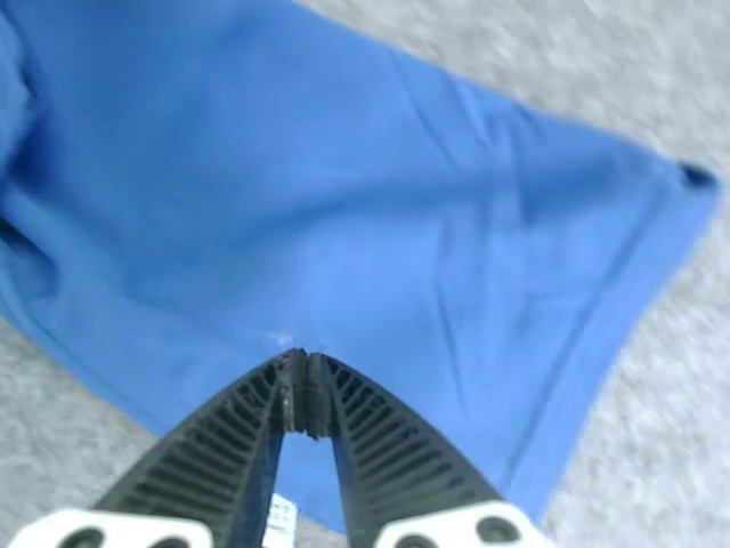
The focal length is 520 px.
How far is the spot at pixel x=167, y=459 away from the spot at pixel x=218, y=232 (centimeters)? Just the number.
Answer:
11.6
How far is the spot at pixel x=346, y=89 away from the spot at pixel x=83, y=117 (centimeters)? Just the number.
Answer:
9.8
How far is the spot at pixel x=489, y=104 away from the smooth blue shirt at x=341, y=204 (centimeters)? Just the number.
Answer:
6.7
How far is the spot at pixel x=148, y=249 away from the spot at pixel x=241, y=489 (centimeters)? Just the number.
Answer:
13.0
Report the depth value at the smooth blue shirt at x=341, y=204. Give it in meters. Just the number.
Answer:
0.193
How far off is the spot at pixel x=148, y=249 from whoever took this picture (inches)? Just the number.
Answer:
7.6
